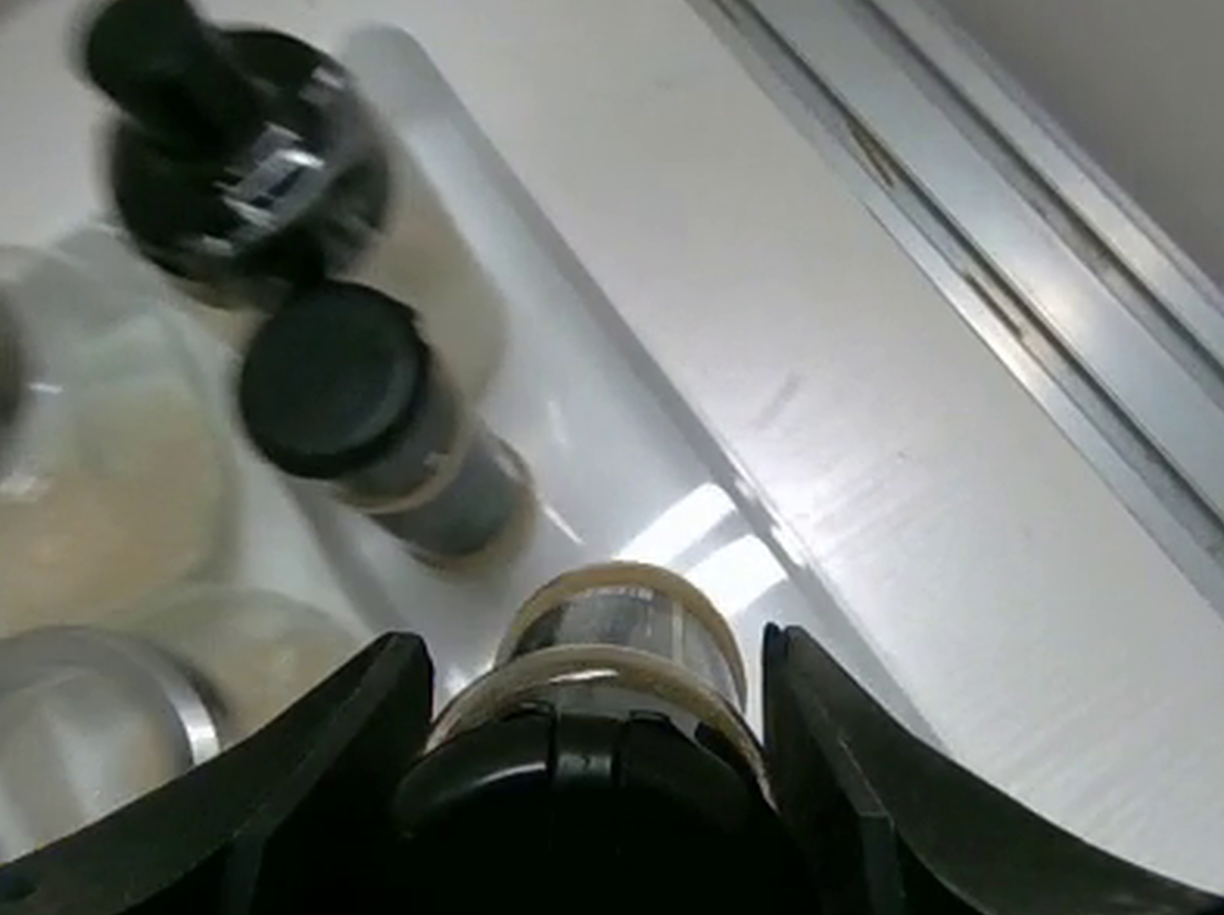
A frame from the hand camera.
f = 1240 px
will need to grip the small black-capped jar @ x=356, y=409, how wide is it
Just about 1.4 inches.
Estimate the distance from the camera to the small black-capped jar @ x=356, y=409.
9.3 inches from the camera.
